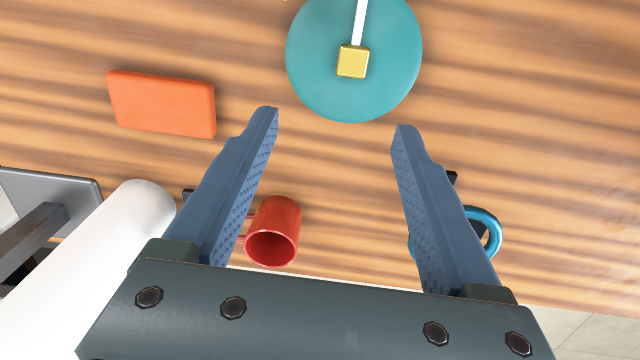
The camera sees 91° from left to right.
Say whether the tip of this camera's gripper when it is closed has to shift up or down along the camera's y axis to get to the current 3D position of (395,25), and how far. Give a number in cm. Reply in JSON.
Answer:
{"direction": "up", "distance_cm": 14.2}

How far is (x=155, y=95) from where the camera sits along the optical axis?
1.378 ft

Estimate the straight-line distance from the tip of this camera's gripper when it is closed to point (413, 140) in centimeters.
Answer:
4.1

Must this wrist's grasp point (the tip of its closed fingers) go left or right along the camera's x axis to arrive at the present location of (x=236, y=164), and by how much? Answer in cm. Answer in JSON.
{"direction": "left", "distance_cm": 3.8}

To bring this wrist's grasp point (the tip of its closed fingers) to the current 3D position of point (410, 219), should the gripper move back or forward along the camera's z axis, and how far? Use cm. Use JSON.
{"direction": "back", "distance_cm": 4.7}

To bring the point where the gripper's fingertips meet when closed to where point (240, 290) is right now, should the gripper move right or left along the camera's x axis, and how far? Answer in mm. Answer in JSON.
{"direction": "left", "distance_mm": 23}

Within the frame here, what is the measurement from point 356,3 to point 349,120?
0.13m

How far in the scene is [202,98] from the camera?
16.46 inches

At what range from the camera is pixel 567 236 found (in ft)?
1.78

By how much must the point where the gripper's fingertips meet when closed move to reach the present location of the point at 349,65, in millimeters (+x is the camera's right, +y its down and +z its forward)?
(25, -105, 194)

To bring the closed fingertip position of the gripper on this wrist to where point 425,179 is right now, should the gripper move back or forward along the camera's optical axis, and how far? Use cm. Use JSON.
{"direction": "back", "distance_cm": 4.7}

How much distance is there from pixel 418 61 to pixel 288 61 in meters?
0.15

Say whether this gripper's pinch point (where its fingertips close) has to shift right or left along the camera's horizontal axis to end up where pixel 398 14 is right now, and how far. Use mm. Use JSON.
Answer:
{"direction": "right", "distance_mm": 76}

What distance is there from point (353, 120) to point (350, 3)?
0.13 meters

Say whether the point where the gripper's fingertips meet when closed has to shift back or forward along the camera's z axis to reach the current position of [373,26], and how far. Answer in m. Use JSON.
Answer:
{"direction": "forward", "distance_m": 0.179}

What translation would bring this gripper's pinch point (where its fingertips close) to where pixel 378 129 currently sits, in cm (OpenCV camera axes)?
(7.7, -4.7, 29.0)

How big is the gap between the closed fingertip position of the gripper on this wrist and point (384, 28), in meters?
0.24

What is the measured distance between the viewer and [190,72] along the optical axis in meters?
0.43

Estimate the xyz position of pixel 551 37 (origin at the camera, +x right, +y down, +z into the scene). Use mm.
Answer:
(276, -170, 375)

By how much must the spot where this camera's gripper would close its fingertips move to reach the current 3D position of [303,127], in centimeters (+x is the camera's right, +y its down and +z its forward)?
(-3.3, -5.1, 29.6)
